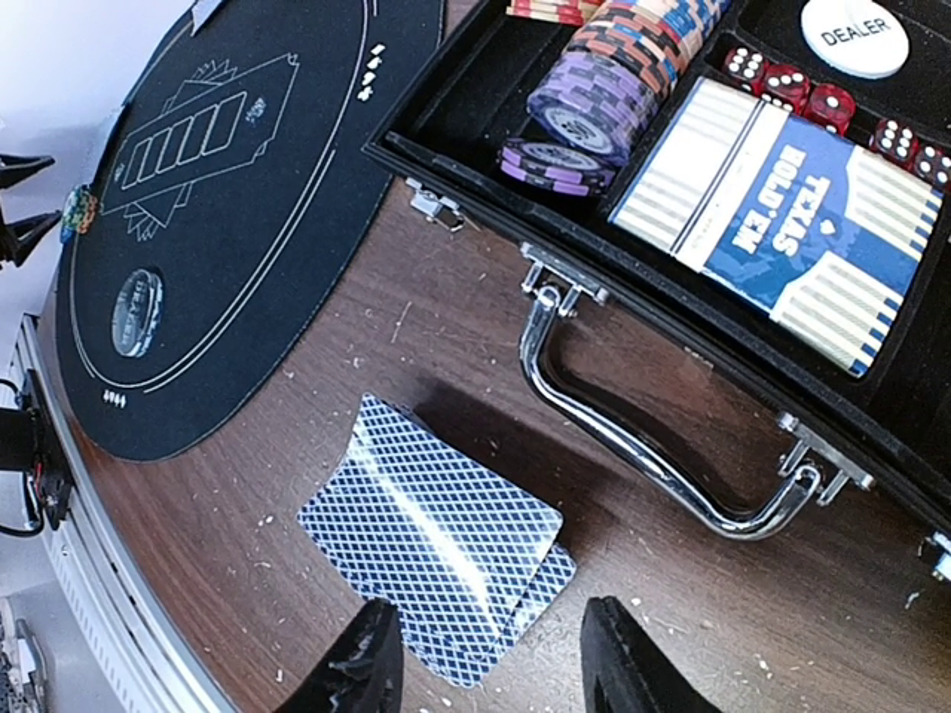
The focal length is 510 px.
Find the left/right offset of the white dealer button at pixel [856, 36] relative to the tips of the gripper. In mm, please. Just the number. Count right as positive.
146

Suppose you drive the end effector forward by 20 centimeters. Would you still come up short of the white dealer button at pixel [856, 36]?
No

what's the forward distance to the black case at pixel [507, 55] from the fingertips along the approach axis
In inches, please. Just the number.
6.4

